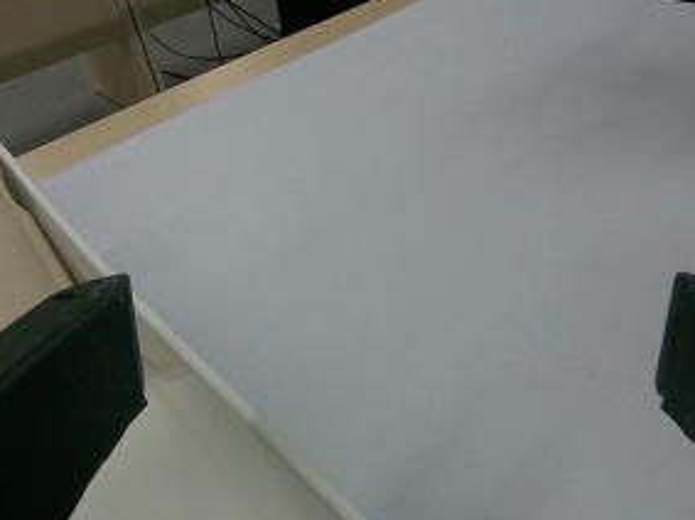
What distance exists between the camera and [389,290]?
10.65 inches

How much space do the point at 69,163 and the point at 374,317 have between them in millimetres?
313

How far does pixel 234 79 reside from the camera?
1.704ft

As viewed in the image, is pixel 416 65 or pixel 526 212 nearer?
pixel 526 212

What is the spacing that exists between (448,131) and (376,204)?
0.10 m

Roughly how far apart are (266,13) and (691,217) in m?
1.95

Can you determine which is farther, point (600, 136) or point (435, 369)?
point (600, 136)

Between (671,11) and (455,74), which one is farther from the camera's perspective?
(671,11)

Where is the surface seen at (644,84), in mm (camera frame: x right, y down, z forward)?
(226, -134, 398)

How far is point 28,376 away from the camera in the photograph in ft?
0.21

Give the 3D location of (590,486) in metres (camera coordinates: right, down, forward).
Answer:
(0.088, 0.082, 0.192)

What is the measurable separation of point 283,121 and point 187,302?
0.613ft

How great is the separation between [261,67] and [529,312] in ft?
1.29

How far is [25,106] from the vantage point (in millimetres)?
2060

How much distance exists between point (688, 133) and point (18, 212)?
38.9cm

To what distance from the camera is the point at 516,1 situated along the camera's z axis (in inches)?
21.38

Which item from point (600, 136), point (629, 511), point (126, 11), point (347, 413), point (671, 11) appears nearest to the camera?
point (629, 511)

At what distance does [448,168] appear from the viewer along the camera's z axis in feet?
1.13

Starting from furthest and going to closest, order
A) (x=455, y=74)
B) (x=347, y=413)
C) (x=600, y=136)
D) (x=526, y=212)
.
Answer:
(x=455, y=74)
(x=600, y=136)
(x=526, y=212)
(x=347, y=413)

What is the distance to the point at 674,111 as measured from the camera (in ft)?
1.20

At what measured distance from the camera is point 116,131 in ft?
1.53

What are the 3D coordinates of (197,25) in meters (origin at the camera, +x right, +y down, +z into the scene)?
(-0.606, -0.950, 2.146)

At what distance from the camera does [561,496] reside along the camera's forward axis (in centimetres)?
19.0
